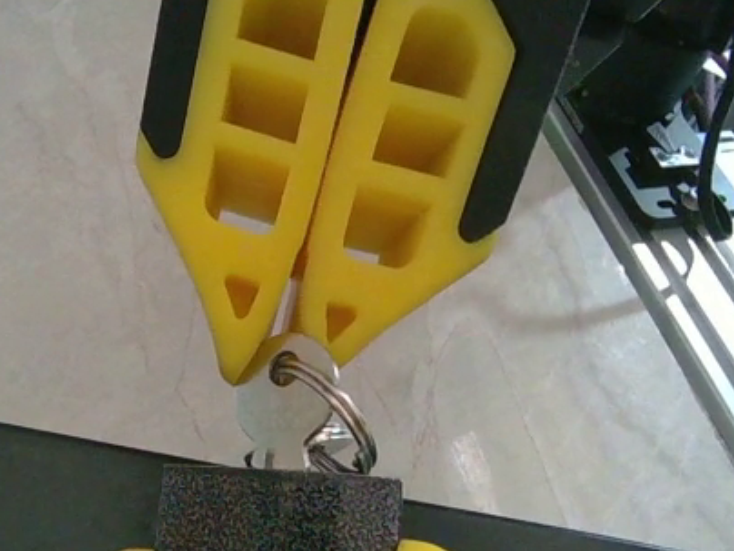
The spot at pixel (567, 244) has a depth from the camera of 41.4 cm.
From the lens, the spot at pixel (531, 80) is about 10.1 cm away.
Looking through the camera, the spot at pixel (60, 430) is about 28.7 cm away.
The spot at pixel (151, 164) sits 9.7 cm from the camera.
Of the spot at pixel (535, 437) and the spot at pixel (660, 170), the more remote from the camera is the spot at pixel (660, 170).
